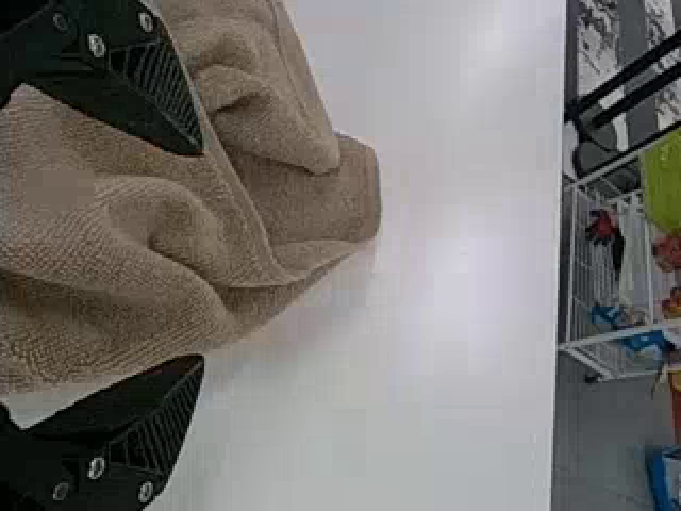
[request] how far away is the point at x=367, y=116 from the camera in this shot
Measure in cm.
[reply] 34.6 cm
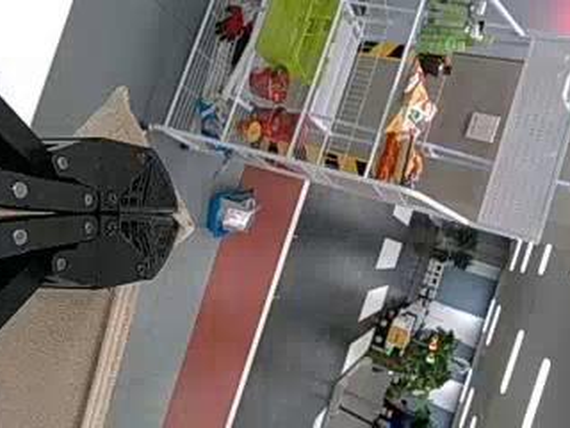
[request] how far away is the point at x=469, y=364 from the camera in this shot
Measure in cm.
[reply] 1067.5 cm
